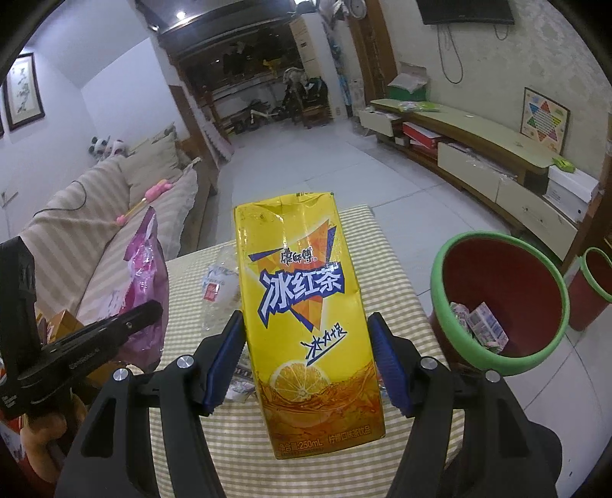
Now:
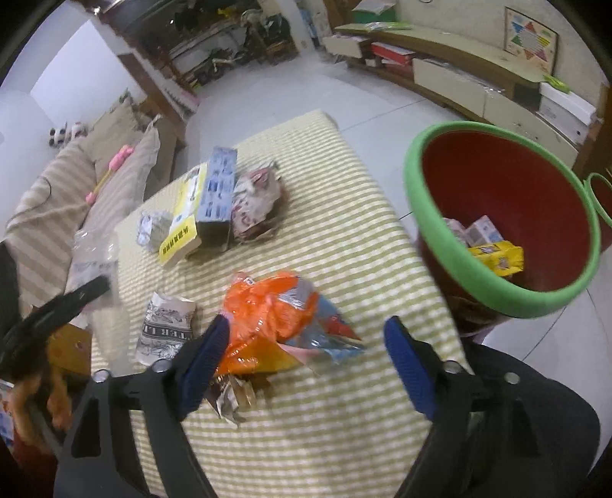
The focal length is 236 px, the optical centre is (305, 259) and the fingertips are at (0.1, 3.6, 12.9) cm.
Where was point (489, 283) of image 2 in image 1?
[477, 355]
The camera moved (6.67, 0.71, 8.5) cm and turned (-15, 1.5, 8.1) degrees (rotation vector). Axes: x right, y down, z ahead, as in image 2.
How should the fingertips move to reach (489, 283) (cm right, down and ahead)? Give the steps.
Same point in image 1: (477, 355)
Lens distortion: too large to triangulate
Depth ~ 13.2 cm
Right of the camera ~ 13.4 cm
Down from the camera ~ 1.8 cm
From the fingertips = (right, down, depth) - fingertips = (13.4, 1.8, 13.2) - (0.1, 3.6, 12.9) = (13.3, -1.8, 0.3) cm
Between the fingers? no
